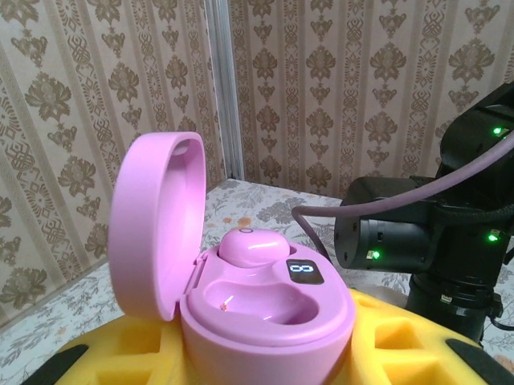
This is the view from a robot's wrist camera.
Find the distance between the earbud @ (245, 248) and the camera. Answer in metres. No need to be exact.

The depth is 0.09 metres.

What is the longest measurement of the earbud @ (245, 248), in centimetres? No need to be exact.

I'd put the earbud @ (245, 248) at 2 centimetres.

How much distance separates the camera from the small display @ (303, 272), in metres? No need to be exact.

It's 0.08 metres away.

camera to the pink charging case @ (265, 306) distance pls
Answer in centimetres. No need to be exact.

Looks like 7 centimetres.

